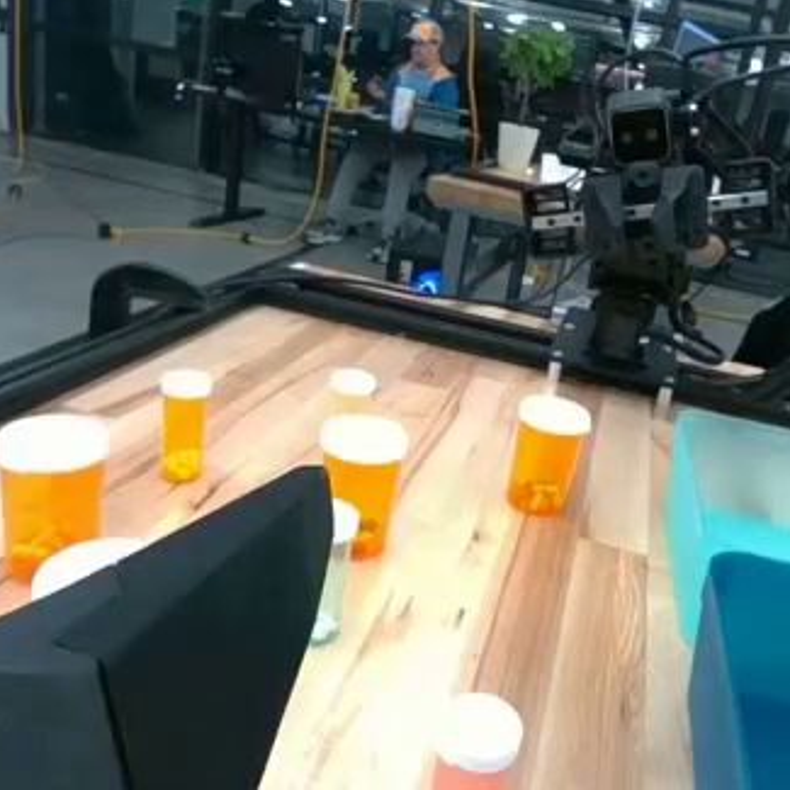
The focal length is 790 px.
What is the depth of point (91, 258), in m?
3.59
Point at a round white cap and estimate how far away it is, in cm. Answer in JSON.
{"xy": [47, 446], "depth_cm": 33.8}
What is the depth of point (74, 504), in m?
0.35
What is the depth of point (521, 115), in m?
2.66
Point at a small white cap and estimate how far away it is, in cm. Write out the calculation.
Position in the image: (484, 730)
Endpoints: (445, 724), (521, 743)
Apparent size = sqrt((521 - 445)^2 + (743 - 724)^2) = 78 px
Actual size: about 2.4 cm
Depth = focal length * actual size / apparent size = 790 * 2.4 / 78 = 24.3 cm
